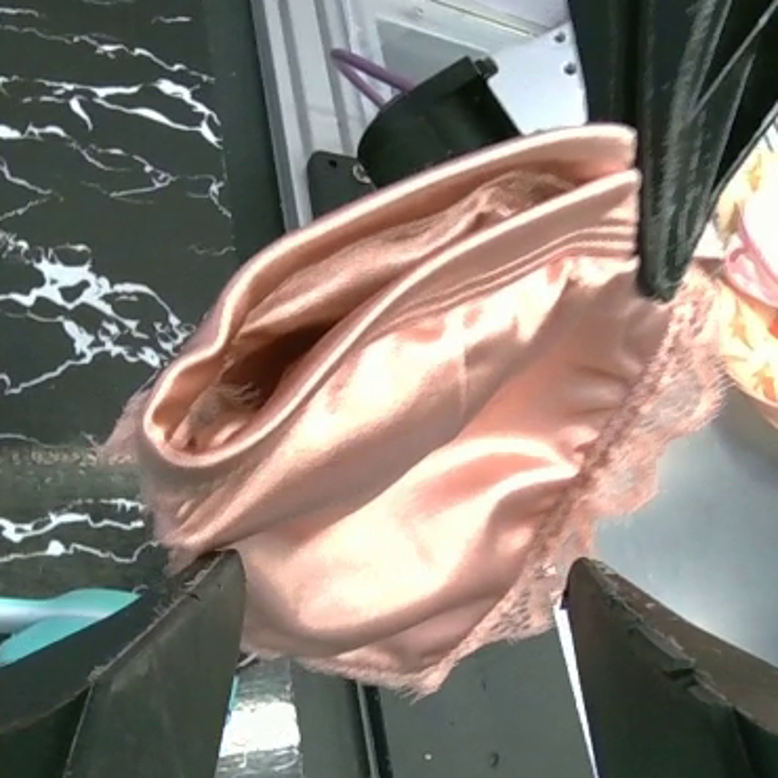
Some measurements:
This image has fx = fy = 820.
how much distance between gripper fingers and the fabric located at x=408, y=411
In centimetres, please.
It measures 3.0 cm.
